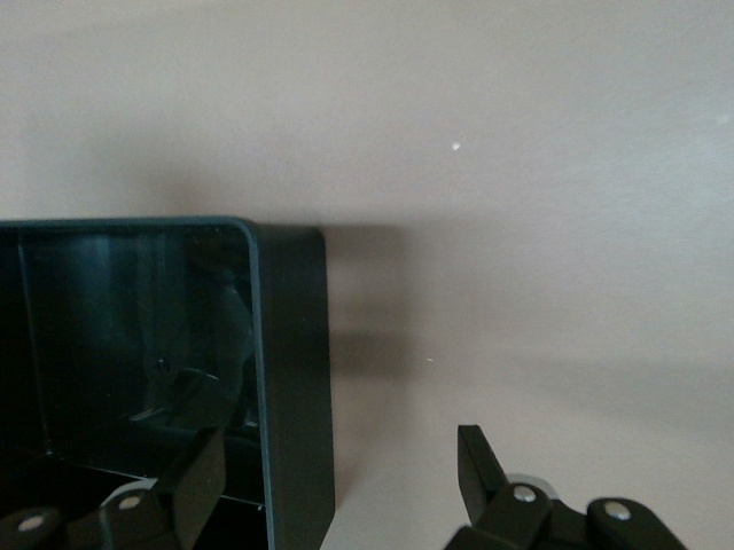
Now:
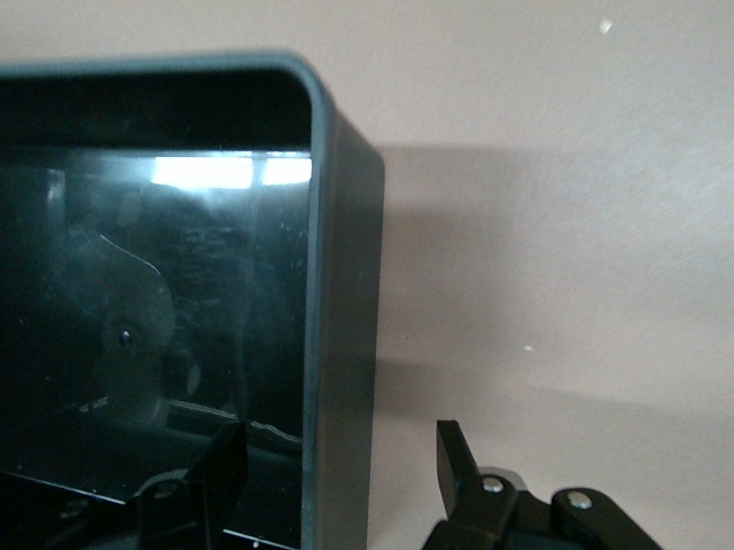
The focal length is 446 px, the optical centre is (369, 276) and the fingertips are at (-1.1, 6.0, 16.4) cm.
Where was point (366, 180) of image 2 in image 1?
[302, 261]
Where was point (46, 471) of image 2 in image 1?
[110, 463]
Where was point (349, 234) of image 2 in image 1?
[289, 300]
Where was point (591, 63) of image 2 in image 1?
[449, 170]
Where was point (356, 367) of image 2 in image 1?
[305, 375]
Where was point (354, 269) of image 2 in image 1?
[295, 316]
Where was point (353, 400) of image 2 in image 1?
[307, 395]
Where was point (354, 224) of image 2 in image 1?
[294, 291]
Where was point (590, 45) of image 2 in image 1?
[447, 158]
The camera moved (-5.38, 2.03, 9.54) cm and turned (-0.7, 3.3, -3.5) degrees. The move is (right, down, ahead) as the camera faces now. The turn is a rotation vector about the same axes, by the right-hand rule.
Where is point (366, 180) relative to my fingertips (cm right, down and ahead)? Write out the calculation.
In image 1: (302, 261)
Lens distortion: small
Without the rotation = (302, 261) rotated by (0.7, -3.3, 3.5) degrees = (277, 250)
Shift in x = 277 - 366 = -89 px
Pixels from centre = 277 - 369 = -92 px
Depth = (focal length × move right - pixels from centre × move ahead) / shift = (446 × (-5.38) - (-92) × 9.54) / (-89) = (-2399.48 - (-877.68)) / (-89) = -1521.8 / (-89) = 17.1 cm
Right of the camera = (x - centre x) × depth / focal length = (366 - 369) × 17.1 / 446 = -0.1 cm
Down from the camera = (y - centre y) × depth / focal length = (180 - 276) × 17.1 / 446 = -3.7 cm
From the fingertips = (right, down, depth) - fingertips = (-0.1, -3.7, 17.1) - (-1.1, 6.0, 16.4) = (1.0, -9.7, 0.7) cm
Between the fingers? no
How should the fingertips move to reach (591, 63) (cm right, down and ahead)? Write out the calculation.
In image 1: (449, 170)
Lens distortion: small
Without the rotation = (449, 170) rotated by (0.7, -3.3, 3.5) degrees = (429, 169)
Shift in x = 429 - 591 = -162 px
Pixels from centre = 429 - 369 = 60 px
Depth = (focal length × move right - pixels from centre × move ahead) / shift = (446 × (-5.38) - 60 × 9.54) / (-162) = (-2399.48 - 572.4) / (-162) = -2971.88 / (-162) = 18.3 cm
Right of the camera ≈ 9.2 cm
Down from the camera ≈ -8.9 cm
From the fingertips = (right, down, depth) - fingertips = (9.2, -8.9, 18.3) - (-1.1, 6.0, 16.4) = (10.3, -14.9, 1.9) cm
Between the fingers? no
